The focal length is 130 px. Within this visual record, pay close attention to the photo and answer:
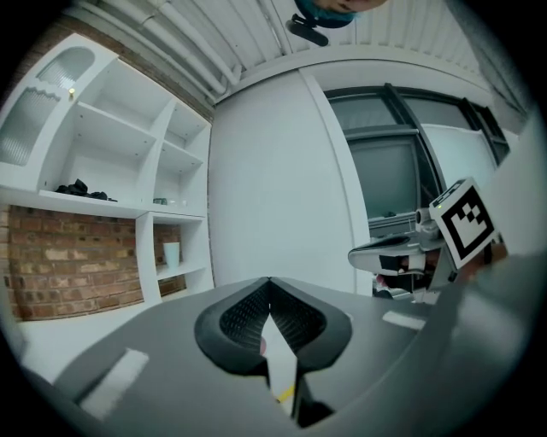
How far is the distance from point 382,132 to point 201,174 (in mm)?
1464

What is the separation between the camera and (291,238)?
810mm

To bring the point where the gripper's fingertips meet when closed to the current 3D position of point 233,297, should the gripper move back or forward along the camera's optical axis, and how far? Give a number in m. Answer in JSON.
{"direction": "back", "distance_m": 0.036}

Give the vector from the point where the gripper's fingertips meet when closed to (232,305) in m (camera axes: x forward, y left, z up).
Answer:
(-0.046, 0.031, 0.002)

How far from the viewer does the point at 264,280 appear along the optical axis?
10.0cm

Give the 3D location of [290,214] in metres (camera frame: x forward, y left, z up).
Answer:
(0.824, -0.111, 0.012)

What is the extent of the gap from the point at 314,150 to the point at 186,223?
0.931 m

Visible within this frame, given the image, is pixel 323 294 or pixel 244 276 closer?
pixel 323 294

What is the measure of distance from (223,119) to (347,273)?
178.2cm

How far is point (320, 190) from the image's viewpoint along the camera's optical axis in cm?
76.8

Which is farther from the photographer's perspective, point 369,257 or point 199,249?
point 199,249

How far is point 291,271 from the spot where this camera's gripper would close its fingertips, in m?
0.757

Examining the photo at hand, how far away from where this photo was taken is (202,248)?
0.628 meters

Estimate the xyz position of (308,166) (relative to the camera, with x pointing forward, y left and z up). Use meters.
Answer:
(0.802, -0.238, 0.334)

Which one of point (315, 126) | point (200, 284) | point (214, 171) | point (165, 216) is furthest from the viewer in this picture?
point (214, 171)

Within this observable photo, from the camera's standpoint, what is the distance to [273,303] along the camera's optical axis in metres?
0.096

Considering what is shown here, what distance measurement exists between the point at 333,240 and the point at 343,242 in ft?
0.189

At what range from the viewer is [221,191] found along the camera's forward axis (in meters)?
1.049

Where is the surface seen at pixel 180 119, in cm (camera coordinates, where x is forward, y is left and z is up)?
(60.4, 59.0, 62.1)

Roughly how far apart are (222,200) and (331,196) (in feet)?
2.728

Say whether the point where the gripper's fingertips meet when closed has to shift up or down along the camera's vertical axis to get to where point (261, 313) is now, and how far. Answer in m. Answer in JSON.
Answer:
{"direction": "down", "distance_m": 0.027}

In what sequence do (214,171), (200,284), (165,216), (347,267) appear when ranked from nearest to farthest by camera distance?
(165,216), (200,284), (347,267), (214,171)

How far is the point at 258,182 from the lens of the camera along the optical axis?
0.925 meters

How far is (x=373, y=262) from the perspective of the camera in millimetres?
135

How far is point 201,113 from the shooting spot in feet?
3.412

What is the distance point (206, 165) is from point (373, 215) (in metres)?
1.315

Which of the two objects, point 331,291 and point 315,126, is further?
point 315,126
